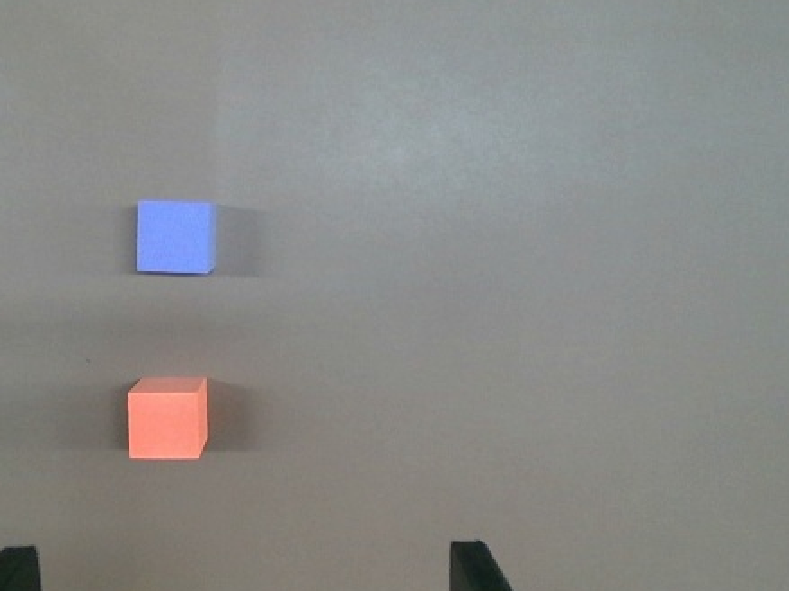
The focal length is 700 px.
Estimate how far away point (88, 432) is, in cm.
67.9
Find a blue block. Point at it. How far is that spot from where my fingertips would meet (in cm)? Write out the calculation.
Where the fingertips would meet: pixel (246, 555), depth ~ 16.4 cm
Blue block: pixel (173, 229), depth ~ 58.7 cm
Ahead = object depth - fingertip depth = 58.7 - 16.4 = 42.3 cm
Right of the fingertips ~ -8.9 cm
Down from the fingertips ~ -12.2 cm
Total distance = sqrt(ahead**2 + right**2 + down**2) = sqrt(42.3**2 + (-8.9)**2 + (-12.2)**2) = 44.9 cm
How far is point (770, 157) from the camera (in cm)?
63.0
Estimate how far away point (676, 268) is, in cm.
64.5
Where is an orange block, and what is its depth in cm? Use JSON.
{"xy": [166, 406], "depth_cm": 60.7}
